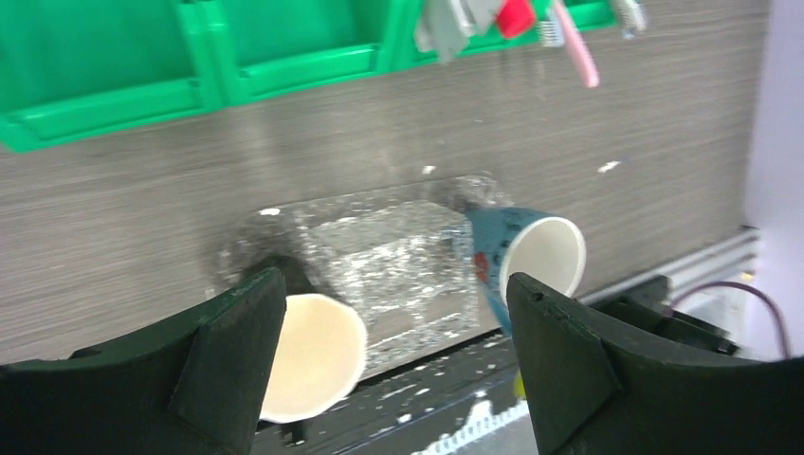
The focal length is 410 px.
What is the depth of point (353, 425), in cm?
41.0
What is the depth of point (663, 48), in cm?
46.2
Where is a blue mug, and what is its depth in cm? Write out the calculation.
Location: (542, 255)
Endpoints: (477, 275), (585, 258)
Size in pixels = √((585 - 477)² + (275 - 258)²) = 109 px
Actual size ≈ 9.1 cm
Distance = focal length · actual size / size in pixels = 410 · 9.1 / 109 = 34.2 cm
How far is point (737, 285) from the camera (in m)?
0.643
